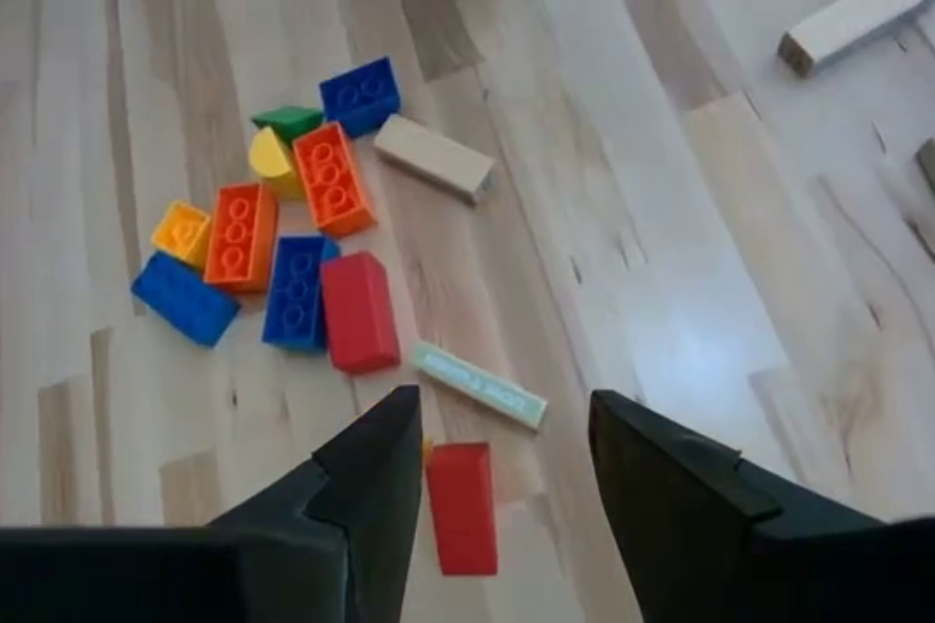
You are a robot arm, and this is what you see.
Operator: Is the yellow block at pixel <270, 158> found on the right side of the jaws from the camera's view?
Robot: no
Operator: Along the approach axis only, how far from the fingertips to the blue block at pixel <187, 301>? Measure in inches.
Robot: 8.7
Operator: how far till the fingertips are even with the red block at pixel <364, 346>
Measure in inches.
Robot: 6.8
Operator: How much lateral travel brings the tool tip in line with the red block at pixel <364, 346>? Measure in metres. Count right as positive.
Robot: -0.058
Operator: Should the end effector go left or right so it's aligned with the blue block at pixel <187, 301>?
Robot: left
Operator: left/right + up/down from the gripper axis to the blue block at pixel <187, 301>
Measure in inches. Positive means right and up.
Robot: (-6.7, -2.2)
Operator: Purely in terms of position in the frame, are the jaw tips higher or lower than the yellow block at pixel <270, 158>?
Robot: lower
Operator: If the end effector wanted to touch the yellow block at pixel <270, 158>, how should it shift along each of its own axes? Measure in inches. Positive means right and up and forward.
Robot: (-4.8, 1.0, 10.1)
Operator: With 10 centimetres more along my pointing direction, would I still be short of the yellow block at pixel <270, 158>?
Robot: yes
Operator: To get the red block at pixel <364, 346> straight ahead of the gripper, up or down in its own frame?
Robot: down
